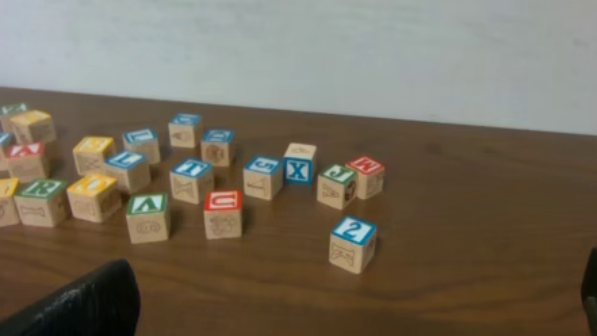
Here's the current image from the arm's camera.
Q: If the image were flipped left-to-right, on which side of the green block located at (145, 203) would the cube located at (352, 236) be, left or right? Format: JSON
A: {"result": "left"}
Q: If the green block located at (145, 203) and the cube located at (352, 236) swapped places, which one would move rightward in the picture, the cube located at (352, 236) or the green block located at (145, 203)? Format: JSON
A: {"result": "the green block"}
